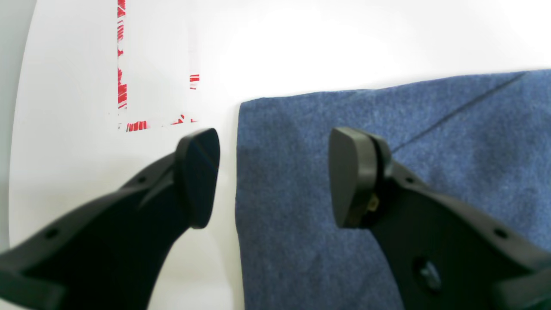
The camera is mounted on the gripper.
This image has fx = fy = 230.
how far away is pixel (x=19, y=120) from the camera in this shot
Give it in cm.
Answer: around 25.9 cm
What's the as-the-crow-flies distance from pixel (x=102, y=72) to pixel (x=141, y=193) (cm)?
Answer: around 24.2 cm
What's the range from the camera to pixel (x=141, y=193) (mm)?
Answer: around 70 mm
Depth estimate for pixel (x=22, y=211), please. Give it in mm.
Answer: around 236 mm
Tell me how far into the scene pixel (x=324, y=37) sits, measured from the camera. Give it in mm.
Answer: around 184 mm
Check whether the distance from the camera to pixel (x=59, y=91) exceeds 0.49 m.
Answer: no
